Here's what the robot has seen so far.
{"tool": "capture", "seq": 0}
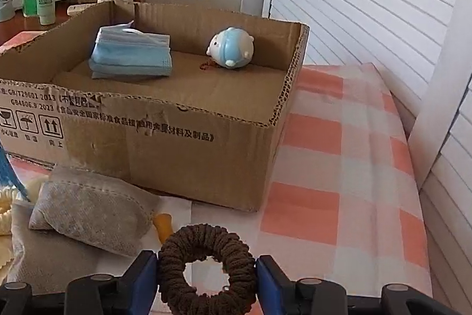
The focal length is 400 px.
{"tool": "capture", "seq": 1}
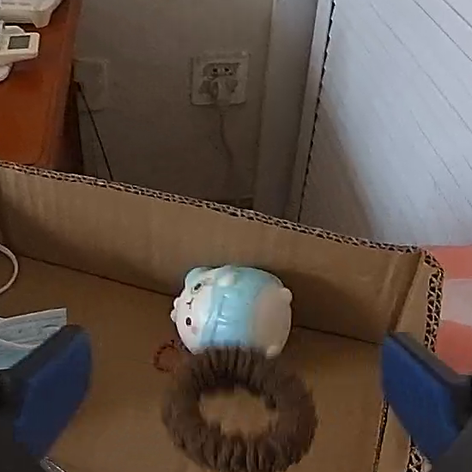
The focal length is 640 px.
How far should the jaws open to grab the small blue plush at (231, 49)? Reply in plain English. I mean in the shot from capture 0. Close to 50mm.
